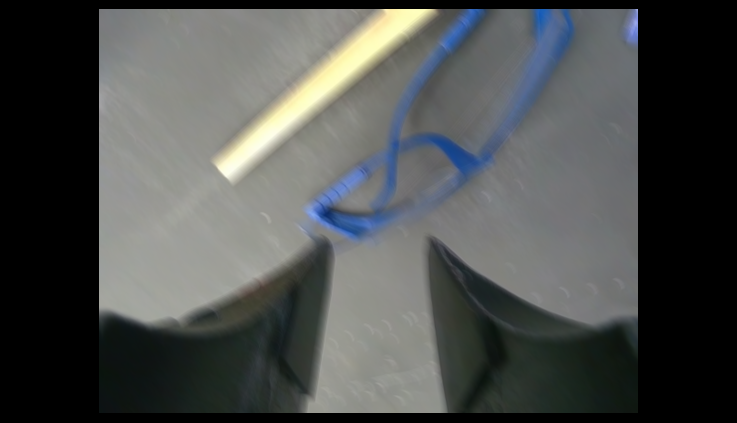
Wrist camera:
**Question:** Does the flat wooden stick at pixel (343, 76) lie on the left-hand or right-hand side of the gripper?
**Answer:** left

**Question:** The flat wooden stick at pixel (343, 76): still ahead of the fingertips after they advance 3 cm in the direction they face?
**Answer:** Yes.

